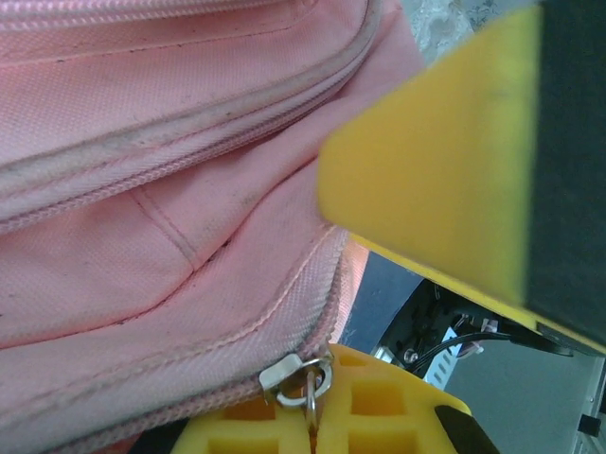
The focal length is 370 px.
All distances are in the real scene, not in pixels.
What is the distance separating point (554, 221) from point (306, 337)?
0.156ft

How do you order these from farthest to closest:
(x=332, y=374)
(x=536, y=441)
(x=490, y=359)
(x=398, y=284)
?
(x=536, y=441) > (x=490, y=359) > (x=398, y=284) > (x=332, y=374)

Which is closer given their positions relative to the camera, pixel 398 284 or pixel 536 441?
pixel 398 284

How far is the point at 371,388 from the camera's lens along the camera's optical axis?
2.80 inches

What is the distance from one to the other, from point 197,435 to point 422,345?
0.336 meters

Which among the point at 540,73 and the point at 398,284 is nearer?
the point at 540,73

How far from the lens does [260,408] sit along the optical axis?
0.209 feet

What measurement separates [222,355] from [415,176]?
45mm

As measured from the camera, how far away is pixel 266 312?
0.229 feet

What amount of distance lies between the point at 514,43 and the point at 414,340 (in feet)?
1.111

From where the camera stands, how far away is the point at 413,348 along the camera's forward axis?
0.346 metres

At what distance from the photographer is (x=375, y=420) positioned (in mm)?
59

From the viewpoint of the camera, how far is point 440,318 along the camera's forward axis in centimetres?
36.6

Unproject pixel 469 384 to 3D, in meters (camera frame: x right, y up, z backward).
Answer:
(0.181, -0.176, -0.414)

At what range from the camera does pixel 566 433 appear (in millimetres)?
549

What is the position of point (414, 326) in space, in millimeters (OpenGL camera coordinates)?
(99, -92, -345)

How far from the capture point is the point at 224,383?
6.5 cm
